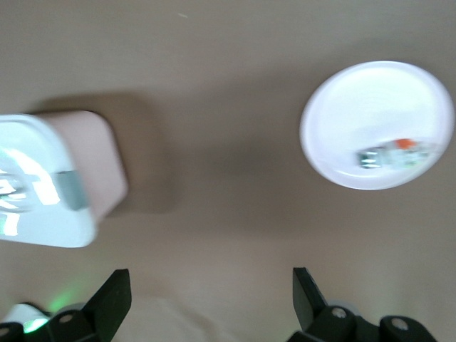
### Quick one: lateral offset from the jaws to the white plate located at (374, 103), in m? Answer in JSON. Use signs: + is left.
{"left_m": -0.211}

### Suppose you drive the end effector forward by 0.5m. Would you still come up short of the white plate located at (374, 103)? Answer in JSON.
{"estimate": false}

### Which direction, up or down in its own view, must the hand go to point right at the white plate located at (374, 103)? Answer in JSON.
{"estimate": "up"}

